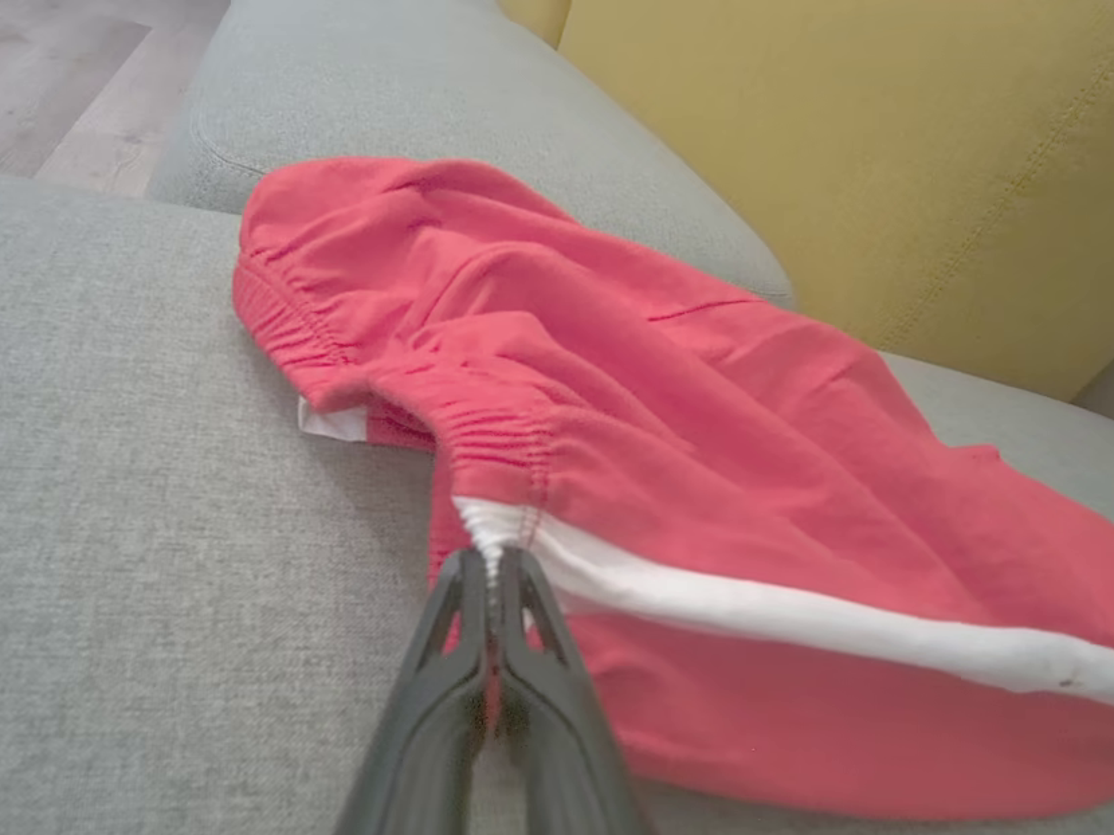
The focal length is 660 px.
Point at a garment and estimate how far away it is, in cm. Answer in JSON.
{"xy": [703, 510], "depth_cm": 14.0}
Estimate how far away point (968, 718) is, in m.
0.147
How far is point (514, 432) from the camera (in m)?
0.120
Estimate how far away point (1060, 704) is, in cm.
15.8
